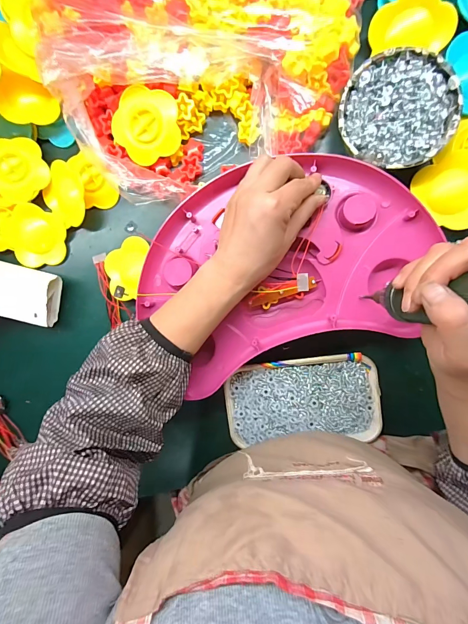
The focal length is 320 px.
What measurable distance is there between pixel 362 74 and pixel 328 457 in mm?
387

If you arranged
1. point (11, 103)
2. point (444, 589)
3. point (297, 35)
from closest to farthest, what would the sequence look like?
1. point (444, 589)
2. point (297, 35)
3. point (11, 103)

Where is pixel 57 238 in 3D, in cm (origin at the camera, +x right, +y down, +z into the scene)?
(-23.6, -9.7, 42.4)

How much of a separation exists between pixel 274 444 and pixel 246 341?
122 millimetres

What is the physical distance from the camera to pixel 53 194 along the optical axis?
0.419 meters

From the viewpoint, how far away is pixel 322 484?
23.6cm

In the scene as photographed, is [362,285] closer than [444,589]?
No

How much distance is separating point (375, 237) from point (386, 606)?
30.6 centimetres

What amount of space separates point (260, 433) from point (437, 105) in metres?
0.400

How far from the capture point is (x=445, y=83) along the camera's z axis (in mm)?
330

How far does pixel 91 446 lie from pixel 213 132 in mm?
370

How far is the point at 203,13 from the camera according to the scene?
0.349 m

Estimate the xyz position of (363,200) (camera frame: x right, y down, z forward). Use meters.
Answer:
(0.134, -0.116, 0.337)

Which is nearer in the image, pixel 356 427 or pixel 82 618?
pixel 82 618

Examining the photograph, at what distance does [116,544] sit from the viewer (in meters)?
0.242

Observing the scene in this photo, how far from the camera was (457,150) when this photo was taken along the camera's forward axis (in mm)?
353

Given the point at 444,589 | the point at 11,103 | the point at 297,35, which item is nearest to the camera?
the point at 444,589

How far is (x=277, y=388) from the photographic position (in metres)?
0.390

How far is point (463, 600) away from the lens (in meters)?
0.165

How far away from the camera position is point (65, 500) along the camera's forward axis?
231mm

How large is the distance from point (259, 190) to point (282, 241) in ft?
0.168

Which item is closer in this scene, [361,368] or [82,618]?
[82,618]

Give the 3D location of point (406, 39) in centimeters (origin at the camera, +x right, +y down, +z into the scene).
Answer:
(18.7, -29.4, 35.5)
